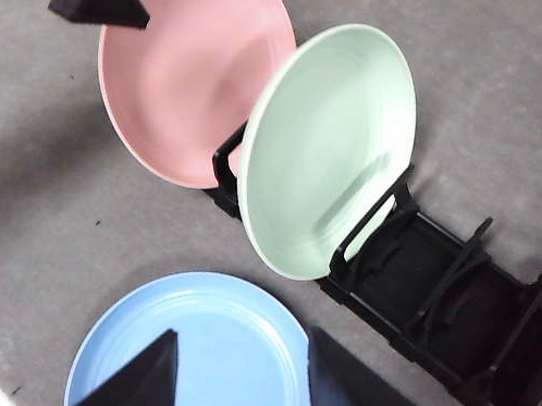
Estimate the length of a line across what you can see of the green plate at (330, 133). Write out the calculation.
Real size ≈ 18.7 cm
Edge pixels: (251, 240), (396, 46)
Size in pixels = √((396 - 251)² + (240 - 46)²) = 242 px
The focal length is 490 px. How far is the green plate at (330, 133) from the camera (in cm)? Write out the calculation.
Distance = focal length × real size / size in pixels = 490 × 18.7 / 242 = 37.9 cm
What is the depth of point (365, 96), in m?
0.412
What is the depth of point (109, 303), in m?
0.438
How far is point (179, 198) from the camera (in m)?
0.479
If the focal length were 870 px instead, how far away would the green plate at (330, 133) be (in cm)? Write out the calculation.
Distance = focal length × real size / size in pixels = 870 × 18.7 / 242 = 67.2 cm
